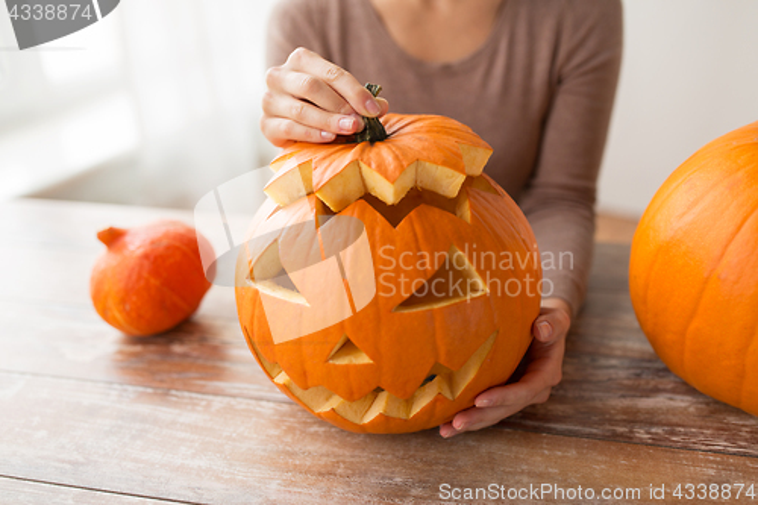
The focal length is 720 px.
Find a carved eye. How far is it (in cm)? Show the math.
Location: (446, 285)
Endpoints: (394, 311), (475, 270)
Span in the image = √((475 − 394)² + (311 − 270)²) = 91 px
True span ≈ 7.3 cm
Distance from the camera = focal length × true span ÷ span in the image = 720 × 7.3 ÷ 91 = 57.8 cm
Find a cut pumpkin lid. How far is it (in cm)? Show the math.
Location: (382, 163)
Endpoints: (264, 190), (488, 147)
Span in the image = √((488 − 264)² + (190 − 147)²) = 228 px
True span ≈ 18.3 cm
Distance from the camera = focal length × true span ÷ span in the image = 720 × 18.3 ÷ 228 = 57.8 cm
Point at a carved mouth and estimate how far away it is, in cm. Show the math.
Location: (384, 398)
Endpoints: (278, 382), (478, 370)
Span in the image = √((478 − 278)² + (382 − 370)²) = 200 px
True span ≈ 17.0 cm
Distance from the camera = focal length × true span ÷ span in the image = 720 × 17.0 ÷ 200 = 61.2 cm
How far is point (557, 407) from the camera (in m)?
0.671
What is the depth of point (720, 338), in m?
0.606
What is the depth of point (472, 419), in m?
0.615
